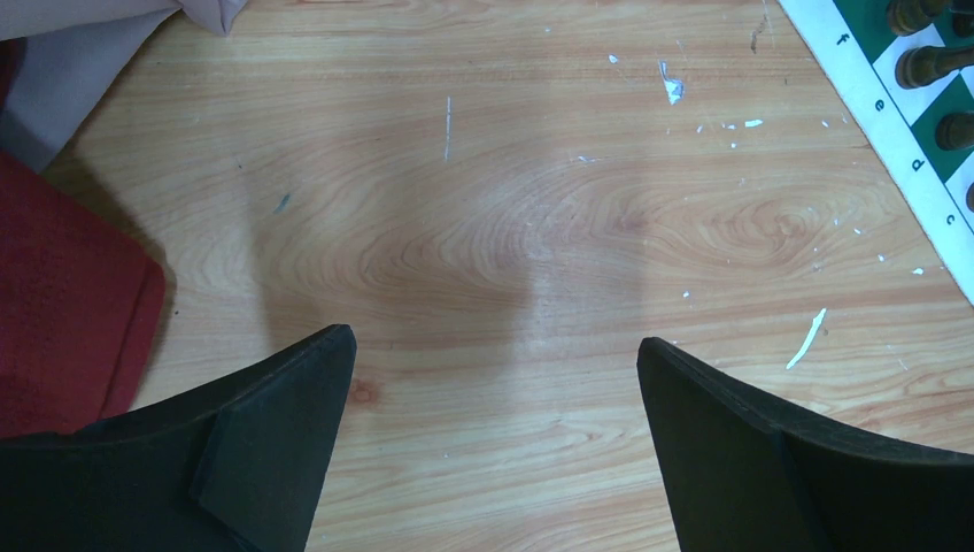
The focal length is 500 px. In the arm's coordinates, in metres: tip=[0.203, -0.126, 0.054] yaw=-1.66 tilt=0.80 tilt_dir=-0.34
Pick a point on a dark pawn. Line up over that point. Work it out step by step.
Dark pawn: pixel (951, 138)
Going straight down, the gripper lands at: (464, 314)
Error right in the picture ≈ 0.233 m
Error up in the picture ≈ 0.080 m
Picture right, in the arm's axes = (cos(yaw), sin(yaw)) = (cos(-1.66), sin(-1.66)) = (-0.089, -0.996)
Picture up, in the arm's axes = (-sin(yaw), cos(yaw)) = (0.996, -0.089)
Move = error right × picture right + error up × picture up = 0.233 × (-0.089, -0.996) + 0.080 × (0.996, -0.089) = (0.059, -0.239) m
Target = tip + move = (0.203, -0.126) + (0.059, -0.239) = (0.262, -0.365) m
Length of the move = √(0.059² + (-0.239)²) = 0.246 m
Lined up before the move (within 0.02 m)? 0.246 ≥ 0.02, so no
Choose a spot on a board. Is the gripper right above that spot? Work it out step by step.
Board: pixel (857, 48)
Going straight down, the gripper lands at: (464, 314)
Error right in the picture ≈ 0.175 m
Error up in the picture ≈ 0.116 m
Picture right, in the arm's axes = (cos(yaw), sin(yaw)) = (cos(-1.66), sin(-1.66)) = (-0.089, -0.996)
Picture up, in the arm's axes = (-sin(yaw), cos(yaw)) = (0.996, -0.089)
Move = error right × picture right + error up × picture up = 0.175 × (-0.089, -0.996) + 0.116 × (0.996, -0.089) = (0.100, -0.185) m
Target = tip + move = (0.203, -0.126) + (0.100, -0.185) = (0.303, -0.311) m
Length of the move = √(0.100² + (-0.185)²) = 0.210 m
Lined up (within 0.02 m)? 0.210 ≥ 0.02, so no
